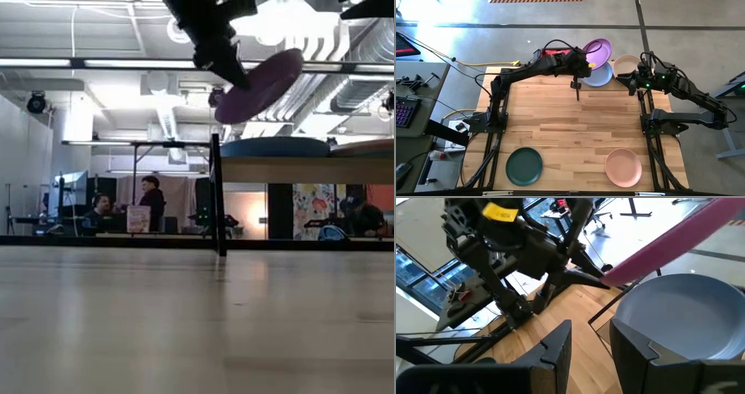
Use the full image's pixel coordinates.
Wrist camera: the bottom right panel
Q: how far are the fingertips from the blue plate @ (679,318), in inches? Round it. 11 in.
